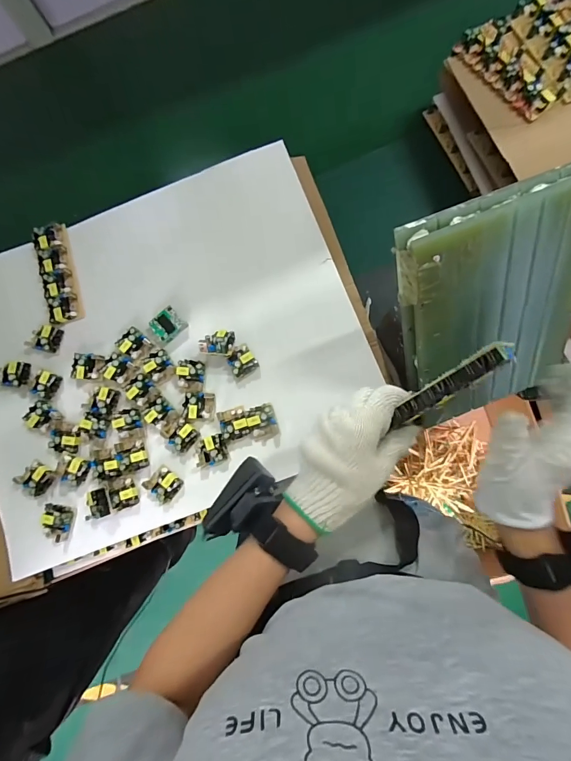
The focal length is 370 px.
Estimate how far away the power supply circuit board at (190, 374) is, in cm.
47.0
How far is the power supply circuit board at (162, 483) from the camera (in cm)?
45.3
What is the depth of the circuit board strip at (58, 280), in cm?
49.7
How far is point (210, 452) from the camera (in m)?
0.45
